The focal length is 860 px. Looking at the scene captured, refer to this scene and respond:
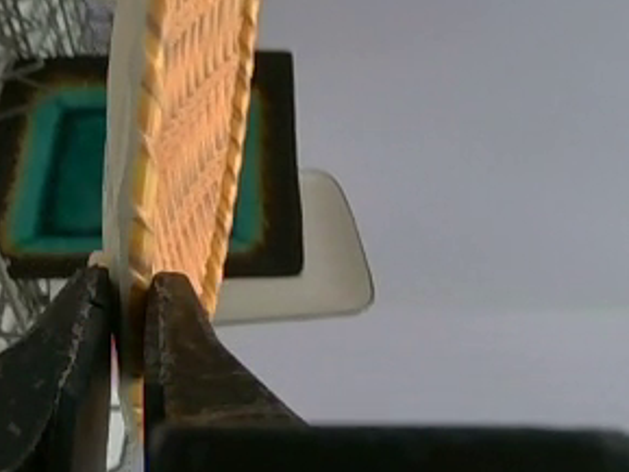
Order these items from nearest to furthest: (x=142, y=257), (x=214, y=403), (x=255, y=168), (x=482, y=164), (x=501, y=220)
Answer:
1. (x=214, y=403)
2. (x=142, y=257)
3. (x=255, y=168)
4. (x=482, y=164)
5. (x=501, y=220)

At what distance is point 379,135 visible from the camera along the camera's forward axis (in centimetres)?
91.1

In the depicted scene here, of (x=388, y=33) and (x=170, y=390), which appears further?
(x=388, y=33)

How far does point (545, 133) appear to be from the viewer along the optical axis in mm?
903

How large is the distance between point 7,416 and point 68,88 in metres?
0.544

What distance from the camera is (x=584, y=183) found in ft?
3.150

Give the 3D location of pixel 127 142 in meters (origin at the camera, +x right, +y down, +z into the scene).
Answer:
(-0.027, -0.014, 0.122)

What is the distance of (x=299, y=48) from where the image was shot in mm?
820

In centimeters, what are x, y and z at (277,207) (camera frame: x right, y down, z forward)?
(-2.3, -1.7, 52.0)

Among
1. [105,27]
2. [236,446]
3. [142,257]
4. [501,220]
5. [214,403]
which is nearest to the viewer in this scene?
[236,446]

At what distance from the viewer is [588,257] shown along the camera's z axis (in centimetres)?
105.9

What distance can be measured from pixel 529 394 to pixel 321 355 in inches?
9.76

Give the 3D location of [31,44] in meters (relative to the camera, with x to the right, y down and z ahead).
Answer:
(-0.219, -0.149, 0.634)

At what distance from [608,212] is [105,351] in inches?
37.30

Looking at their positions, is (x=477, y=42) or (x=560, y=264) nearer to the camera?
(x=477, y=42)

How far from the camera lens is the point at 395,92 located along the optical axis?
33.97 inches

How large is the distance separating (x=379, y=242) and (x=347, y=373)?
171 millimetres

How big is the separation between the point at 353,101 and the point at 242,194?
0.374 meters

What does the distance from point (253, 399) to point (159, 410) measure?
10mm

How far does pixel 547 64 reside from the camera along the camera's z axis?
832 mm

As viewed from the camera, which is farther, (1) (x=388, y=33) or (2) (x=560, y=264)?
(2) (x=560, y=264)

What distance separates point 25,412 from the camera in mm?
80

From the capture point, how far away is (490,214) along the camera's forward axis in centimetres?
100.4
